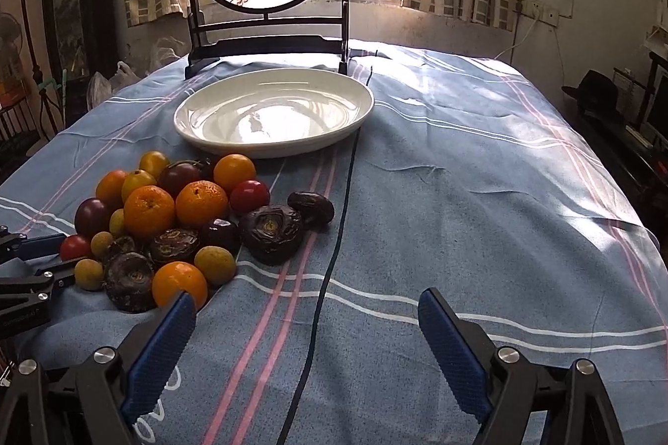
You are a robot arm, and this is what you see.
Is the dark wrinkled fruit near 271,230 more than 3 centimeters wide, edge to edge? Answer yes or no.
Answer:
Yes
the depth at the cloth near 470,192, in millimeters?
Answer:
Its depth is about 261 millimeters.
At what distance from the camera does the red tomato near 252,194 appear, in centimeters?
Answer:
24 centimeters, roughly.
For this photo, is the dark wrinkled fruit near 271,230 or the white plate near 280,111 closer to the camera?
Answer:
The dark wrinkled fruit.
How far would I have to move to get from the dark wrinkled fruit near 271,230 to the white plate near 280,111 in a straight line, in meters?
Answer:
Close to 0.24 meters.
